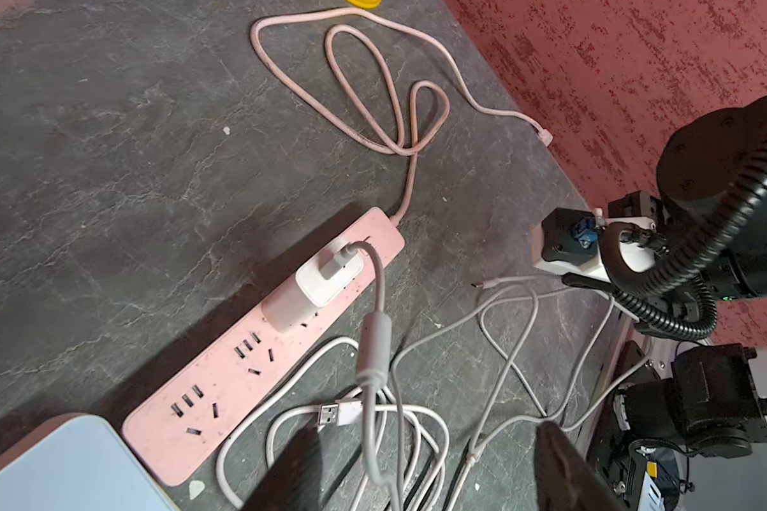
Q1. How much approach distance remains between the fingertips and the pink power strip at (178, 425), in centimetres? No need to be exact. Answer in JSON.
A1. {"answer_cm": 10}

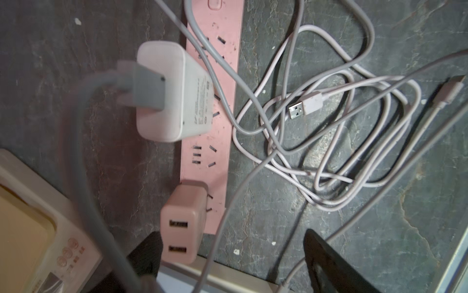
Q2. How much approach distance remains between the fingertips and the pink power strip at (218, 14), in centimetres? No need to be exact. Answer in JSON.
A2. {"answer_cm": 10}

